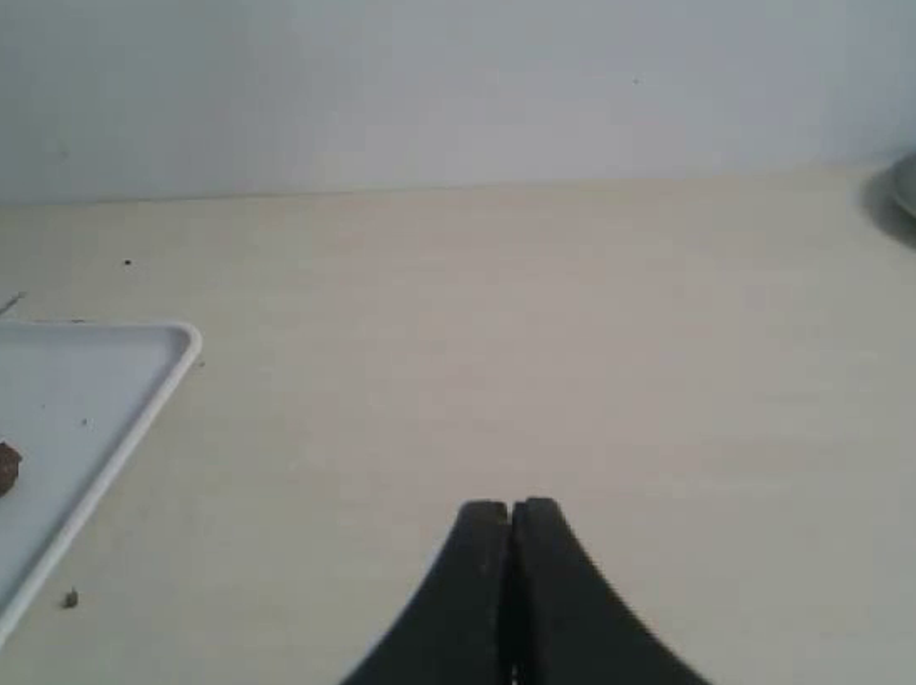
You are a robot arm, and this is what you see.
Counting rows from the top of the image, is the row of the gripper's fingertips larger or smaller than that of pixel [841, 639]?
smaller
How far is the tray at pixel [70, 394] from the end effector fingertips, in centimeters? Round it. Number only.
42
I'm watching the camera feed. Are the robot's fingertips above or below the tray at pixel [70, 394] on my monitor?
below
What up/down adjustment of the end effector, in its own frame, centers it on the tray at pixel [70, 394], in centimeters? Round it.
12 down
